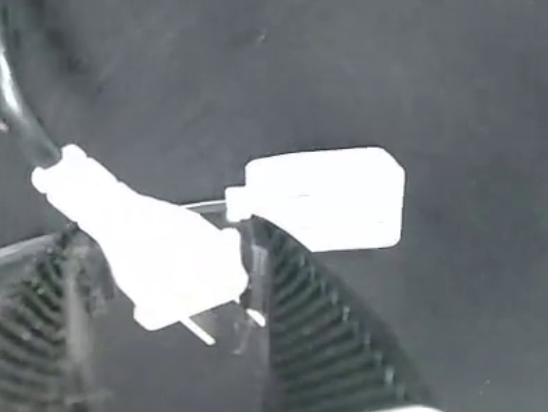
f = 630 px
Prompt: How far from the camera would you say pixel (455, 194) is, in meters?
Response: Maybe 0.241 m.

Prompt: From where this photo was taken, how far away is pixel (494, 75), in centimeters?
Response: It's about 22.8 cm away.

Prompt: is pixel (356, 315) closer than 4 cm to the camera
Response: No.

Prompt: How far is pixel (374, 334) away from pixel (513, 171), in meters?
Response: 0.167 m or so.

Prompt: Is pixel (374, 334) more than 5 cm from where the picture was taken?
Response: Yes.

